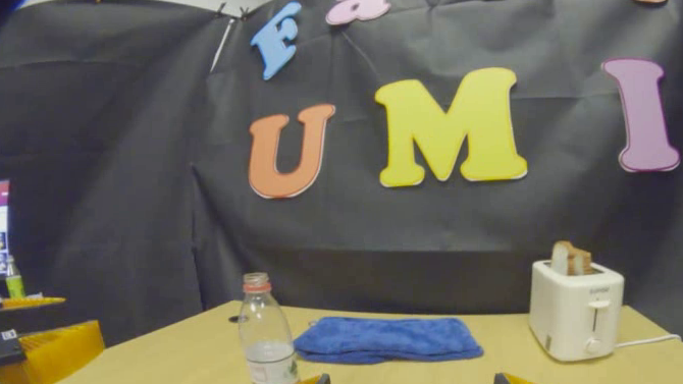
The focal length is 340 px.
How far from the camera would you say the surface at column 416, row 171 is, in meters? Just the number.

0.756

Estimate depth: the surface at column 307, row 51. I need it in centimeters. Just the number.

102.0

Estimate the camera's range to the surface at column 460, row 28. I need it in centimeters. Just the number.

75.9

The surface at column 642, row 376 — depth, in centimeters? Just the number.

26.1

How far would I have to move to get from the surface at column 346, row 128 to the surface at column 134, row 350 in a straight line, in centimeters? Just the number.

78.3

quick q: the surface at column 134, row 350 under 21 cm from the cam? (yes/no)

No

